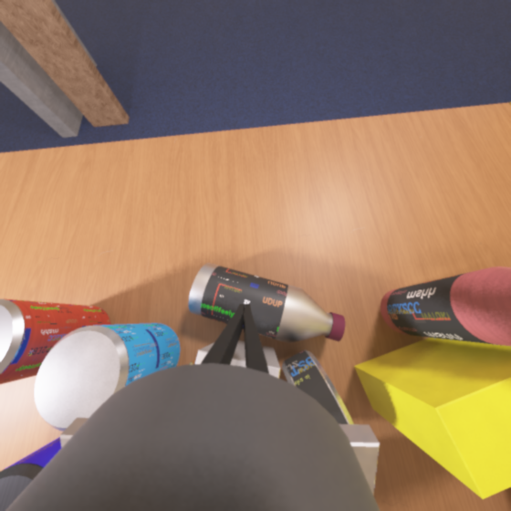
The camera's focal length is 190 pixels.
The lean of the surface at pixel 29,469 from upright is 43 degrees.
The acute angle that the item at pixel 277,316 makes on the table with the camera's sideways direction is 16 degrees.
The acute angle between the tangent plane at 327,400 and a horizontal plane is 14 degrees.
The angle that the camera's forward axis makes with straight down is 18 degrees.
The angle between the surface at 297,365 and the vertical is 25 degrees.
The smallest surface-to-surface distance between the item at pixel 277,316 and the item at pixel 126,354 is 1.5in.
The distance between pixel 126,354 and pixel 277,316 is 5.4in.
